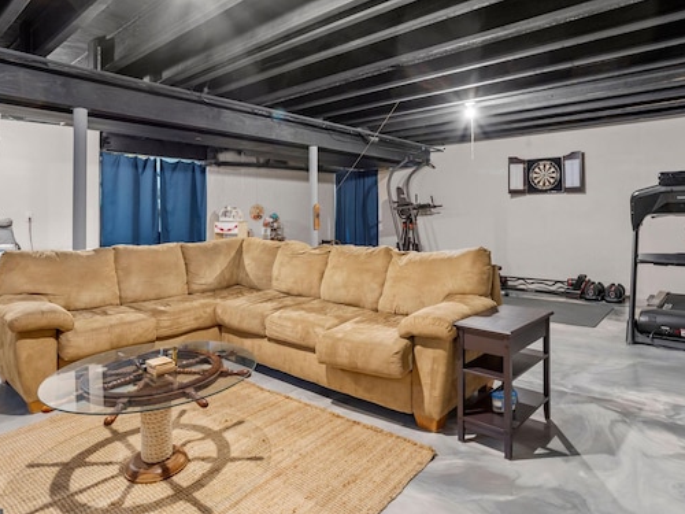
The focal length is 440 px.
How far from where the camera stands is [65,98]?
398 cm

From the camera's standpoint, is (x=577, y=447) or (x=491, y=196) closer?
(x=577, y=447)

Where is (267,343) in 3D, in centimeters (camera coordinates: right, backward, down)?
(-55, -322, 63)

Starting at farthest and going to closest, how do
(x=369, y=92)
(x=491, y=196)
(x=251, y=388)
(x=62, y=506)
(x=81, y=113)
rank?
(x=491, y=196), (x=369, y=92), (x=81, y=113), (x=251, y=388), (x=62, y=506)

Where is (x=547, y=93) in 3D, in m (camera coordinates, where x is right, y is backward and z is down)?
(2.51, -5.28, -2.00)

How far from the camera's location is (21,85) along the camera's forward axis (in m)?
3.73

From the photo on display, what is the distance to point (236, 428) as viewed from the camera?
95.8 inches

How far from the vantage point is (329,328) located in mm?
2819

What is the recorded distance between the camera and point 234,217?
730cm

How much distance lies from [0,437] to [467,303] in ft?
8.71

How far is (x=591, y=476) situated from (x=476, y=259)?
53.2 inches

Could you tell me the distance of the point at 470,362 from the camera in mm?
2462

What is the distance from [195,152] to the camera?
270 inches

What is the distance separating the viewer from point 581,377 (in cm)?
328

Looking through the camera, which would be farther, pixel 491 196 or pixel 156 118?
pixel 491 196

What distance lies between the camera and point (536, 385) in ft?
10.2

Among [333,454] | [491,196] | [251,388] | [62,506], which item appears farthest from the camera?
[491,196]

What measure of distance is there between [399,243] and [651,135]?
4.59 meters

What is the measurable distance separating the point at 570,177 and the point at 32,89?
23.1ft

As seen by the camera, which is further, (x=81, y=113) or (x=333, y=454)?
(x=81, y=113)

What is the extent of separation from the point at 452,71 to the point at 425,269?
92.8 inches

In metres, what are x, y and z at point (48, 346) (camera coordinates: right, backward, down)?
(-1.77, -2.65, 0.54)

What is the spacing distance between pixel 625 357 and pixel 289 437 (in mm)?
3110
